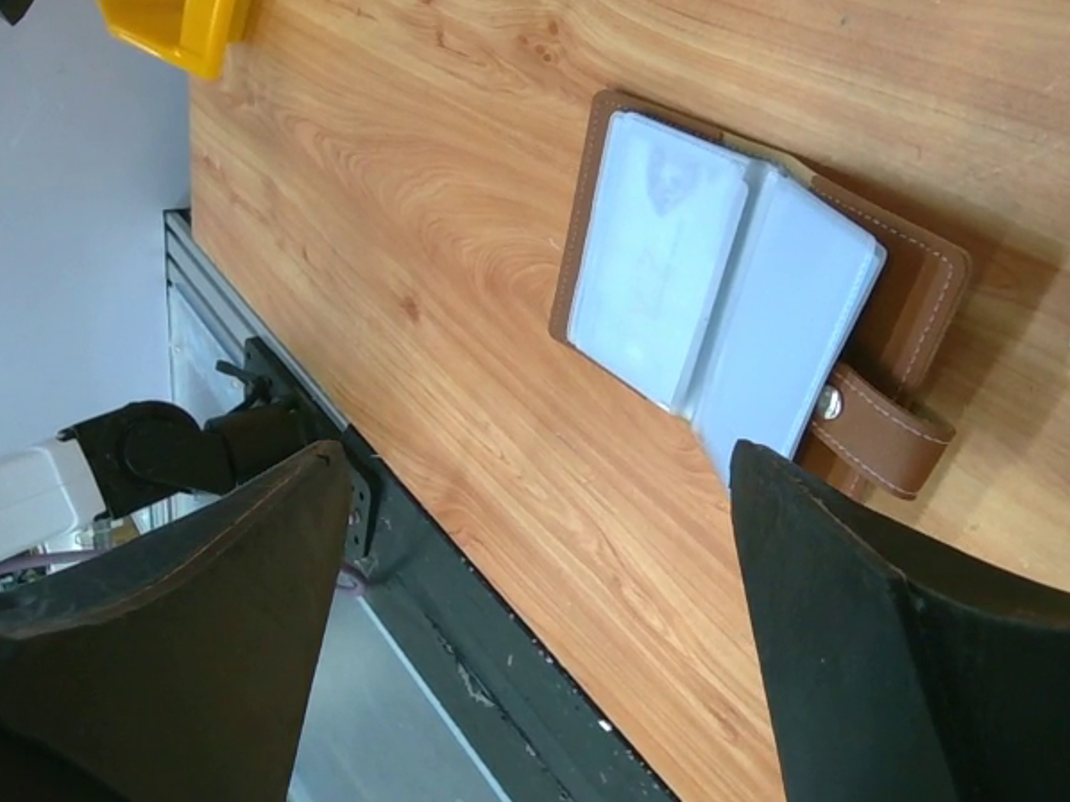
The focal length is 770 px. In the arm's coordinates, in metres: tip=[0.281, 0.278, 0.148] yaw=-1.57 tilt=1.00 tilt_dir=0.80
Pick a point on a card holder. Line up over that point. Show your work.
Card holder: at (875, 444)
Spot straight below the gripper: (804, 367)
Error right in the picture: about 0.020 m
Error up in the picture: about -0.019 m
Picture right, in the arm's axes = (cos(yaw), sin(yaw)) = (cos(-1.57), sin(-1.57)) = (0.001, -1.000)
Picture up, in the arm's axes = (-sin(yaw), cos(yaw)) = (1.000, 0.001)
Move = error right * picture right + error up * picture up = 0.020 * (0.001, -1.000) + (-0.019) * (1.000, 0.001) = (-0.019, -0.020) m
Goal = tip + move = (0.281, 0.278) + (-0.019, -0.020) = (0.262, 0.258) m
Distance to move = sqrt((-0.019)^2 + (-0.020)^2) = 0.028 m
Lined up already (within 0.02 m)? 0.028 >= 0.02, so no
